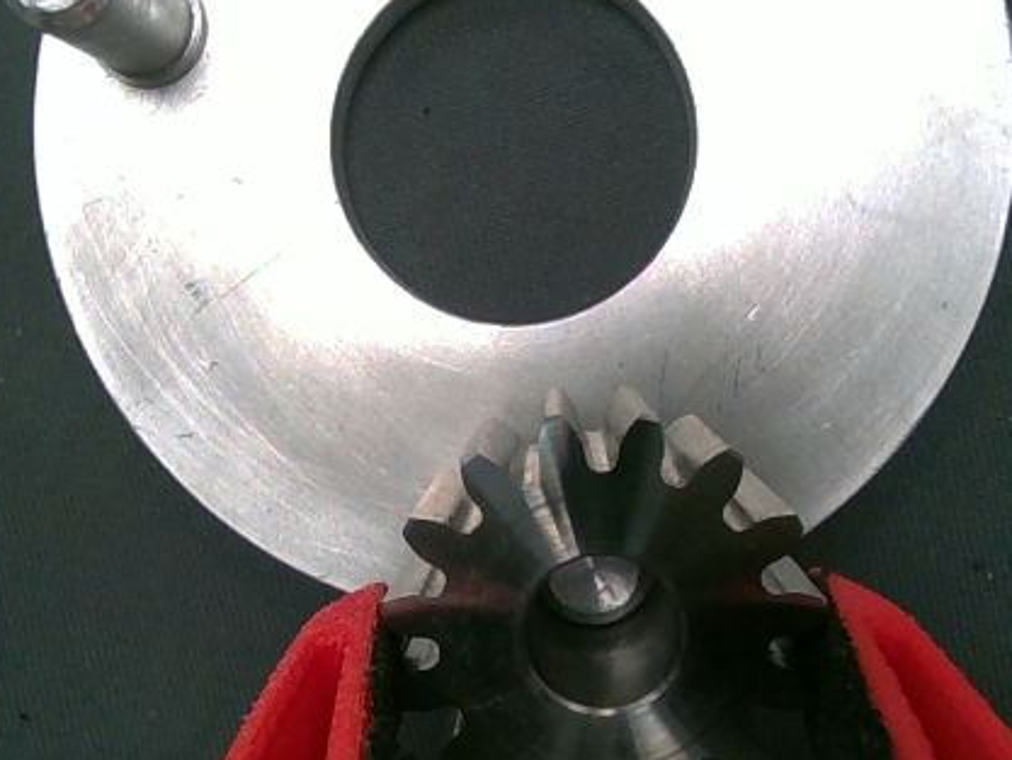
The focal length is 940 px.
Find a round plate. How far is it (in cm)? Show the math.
Location: (804, 312)
Opposite edges: (42, 191), (1008, 191)
Size in pixels = 1008 - 42 = 966 px
Actual size ≈ 13.0 cm
Distance = focal length · actual size / size in pixels = 940 · 13.0 / 966 = 12.7 cm
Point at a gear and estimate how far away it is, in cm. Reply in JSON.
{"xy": [615, 603], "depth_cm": 9.3}
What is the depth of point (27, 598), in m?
0.140
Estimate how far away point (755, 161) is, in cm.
12.4
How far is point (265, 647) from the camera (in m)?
0.139
